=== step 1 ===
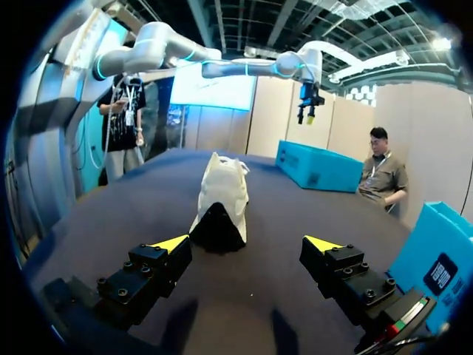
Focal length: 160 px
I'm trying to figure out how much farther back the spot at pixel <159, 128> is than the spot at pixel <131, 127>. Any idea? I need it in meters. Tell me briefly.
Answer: Roughly 1.03 metres.
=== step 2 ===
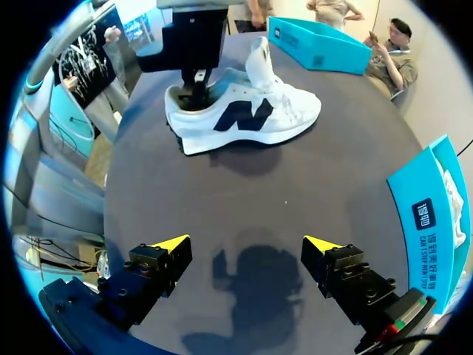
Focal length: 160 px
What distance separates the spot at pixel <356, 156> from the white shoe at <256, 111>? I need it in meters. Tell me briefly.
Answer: Looks like 0.22 metres.
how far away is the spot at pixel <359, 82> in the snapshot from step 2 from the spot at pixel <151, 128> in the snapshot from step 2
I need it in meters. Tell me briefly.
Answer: Just about 0.70 metres.
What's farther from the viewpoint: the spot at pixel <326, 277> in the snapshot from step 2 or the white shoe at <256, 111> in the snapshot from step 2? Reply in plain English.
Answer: Probably the white shoe at <256, 111> in the snapshot from step 2.
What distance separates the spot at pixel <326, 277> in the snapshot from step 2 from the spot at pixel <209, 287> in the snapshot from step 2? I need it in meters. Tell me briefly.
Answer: Around 0.20 metres, point to point.
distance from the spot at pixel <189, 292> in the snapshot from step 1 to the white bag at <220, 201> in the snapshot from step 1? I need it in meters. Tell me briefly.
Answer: 0.12 metres
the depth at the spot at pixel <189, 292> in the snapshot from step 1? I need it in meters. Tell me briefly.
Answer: Close to 0.14 metres.
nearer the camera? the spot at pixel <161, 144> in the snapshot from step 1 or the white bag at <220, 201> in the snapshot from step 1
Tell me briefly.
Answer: the white bag at <220, 201> in the snapshot from step 1
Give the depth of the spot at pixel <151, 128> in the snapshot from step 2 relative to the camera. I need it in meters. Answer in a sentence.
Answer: That's 0.33 metres.
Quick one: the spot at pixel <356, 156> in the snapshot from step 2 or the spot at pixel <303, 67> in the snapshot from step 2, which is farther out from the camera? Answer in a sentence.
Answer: It's the spot at pixel <303, 67> in the snapshot from step 2.
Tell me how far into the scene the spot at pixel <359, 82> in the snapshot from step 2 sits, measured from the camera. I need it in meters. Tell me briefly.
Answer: Approximately 0.37 metres.
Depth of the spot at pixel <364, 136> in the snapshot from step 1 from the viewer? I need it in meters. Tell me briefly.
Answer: Maybe 1.94 metres.
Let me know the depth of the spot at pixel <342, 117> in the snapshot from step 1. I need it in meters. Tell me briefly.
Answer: Roughly 2.10 metres.
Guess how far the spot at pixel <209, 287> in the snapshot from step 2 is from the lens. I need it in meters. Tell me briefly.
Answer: 0.20 metres, roughly.
